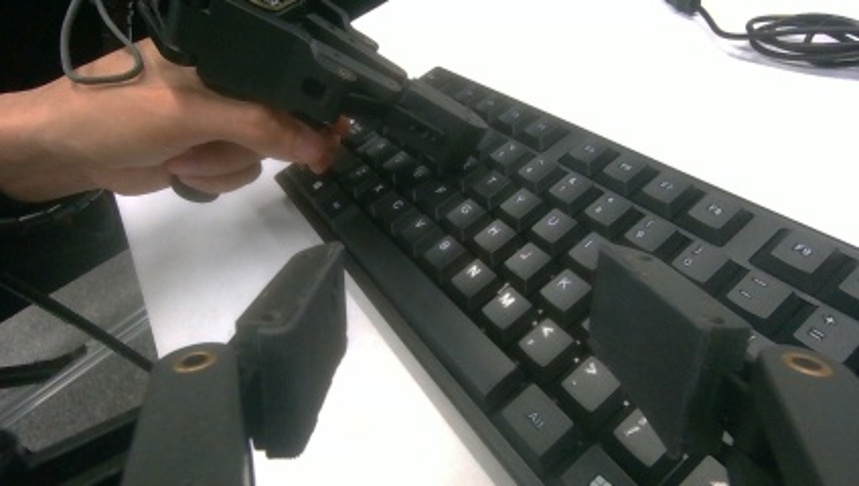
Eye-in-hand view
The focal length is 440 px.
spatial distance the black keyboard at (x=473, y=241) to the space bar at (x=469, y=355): 2 in
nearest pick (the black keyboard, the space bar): The space bar
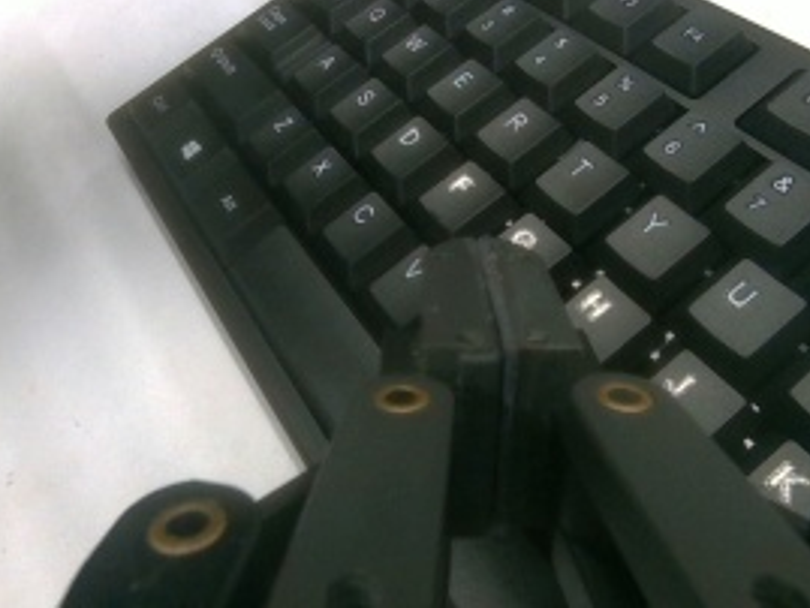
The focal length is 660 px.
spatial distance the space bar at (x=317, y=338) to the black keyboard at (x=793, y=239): 3 in
